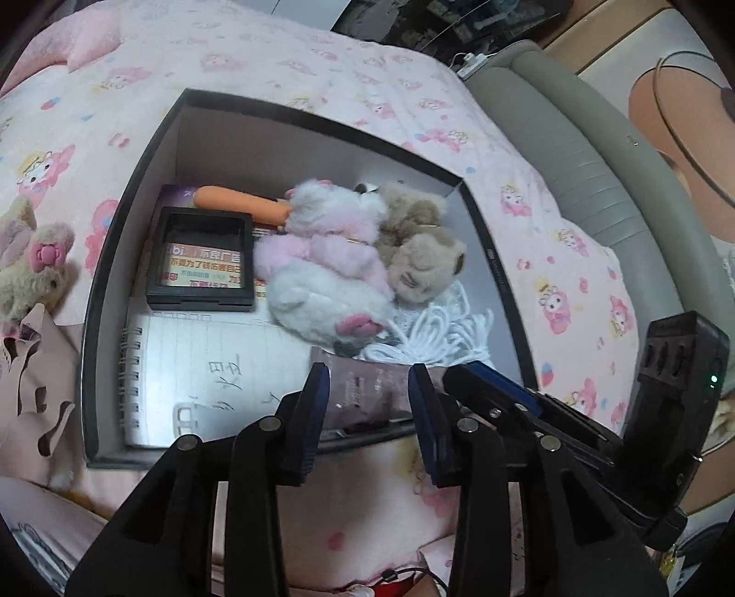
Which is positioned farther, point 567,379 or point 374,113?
point 374,113

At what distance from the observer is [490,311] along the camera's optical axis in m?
0.239

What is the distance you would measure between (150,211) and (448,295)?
0.883 ft

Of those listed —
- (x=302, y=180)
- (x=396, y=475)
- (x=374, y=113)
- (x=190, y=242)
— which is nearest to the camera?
(x=190, y=242)

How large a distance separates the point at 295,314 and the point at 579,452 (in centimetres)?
16.5

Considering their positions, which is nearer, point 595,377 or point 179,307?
point 179,307

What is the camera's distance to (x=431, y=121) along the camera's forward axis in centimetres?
51.5

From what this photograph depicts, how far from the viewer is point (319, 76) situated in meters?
0.434

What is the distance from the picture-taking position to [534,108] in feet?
2.436

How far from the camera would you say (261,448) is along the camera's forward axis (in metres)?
0.067

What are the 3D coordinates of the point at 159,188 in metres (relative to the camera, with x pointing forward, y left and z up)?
(0.156, 0.153, 0.083)

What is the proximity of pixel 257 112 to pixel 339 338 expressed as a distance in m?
0.188

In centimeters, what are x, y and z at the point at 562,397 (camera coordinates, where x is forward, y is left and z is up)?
(32.5, -29.2, -14.5)

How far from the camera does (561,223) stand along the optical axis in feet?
1.709

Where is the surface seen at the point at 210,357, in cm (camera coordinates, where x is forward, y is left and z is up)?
(13.5, 8.4, -3.1)

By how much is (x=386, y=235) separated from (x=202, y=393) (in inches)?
7.17

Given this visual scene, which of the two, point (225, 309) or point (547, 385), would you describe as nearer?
point (225, 309)

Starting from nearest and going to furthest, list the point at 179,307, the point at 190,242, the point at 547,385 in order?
the point at 179,307, the point at 190,242, the point at 547,385

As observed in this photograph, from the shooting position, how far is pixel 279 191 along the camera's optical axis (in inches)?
10.20

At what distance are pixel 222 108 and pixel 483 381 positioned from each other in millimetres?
265

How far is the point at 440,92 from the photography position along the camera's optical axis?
63.4 cm

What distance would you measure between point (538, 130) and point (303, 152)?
37.26 inches

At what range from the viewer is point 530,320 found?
0.369 meters
